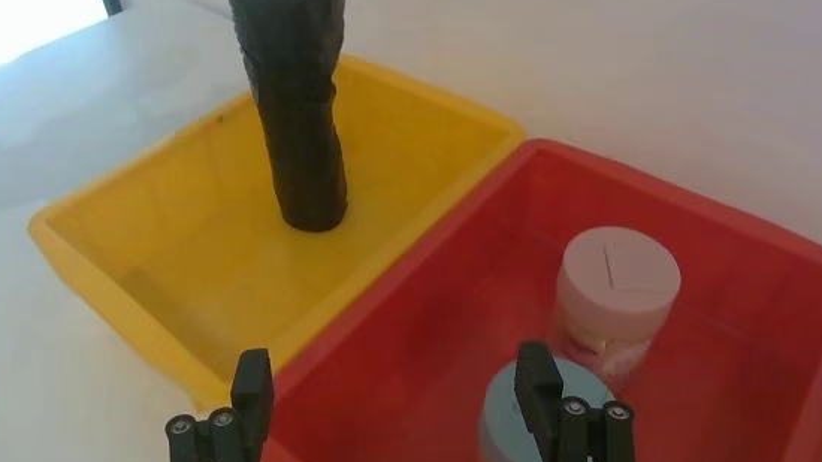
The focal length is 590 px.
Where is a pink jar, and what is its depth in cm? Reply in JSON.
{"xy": [620, 278], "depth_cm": 24.7}
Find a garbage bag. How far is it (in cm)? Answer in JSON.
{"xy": [287, 20], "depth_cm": 27.7}
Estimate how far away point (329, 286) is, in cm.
36.8
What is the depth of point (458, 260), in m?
0.321
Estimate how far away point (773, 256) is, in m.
0.278
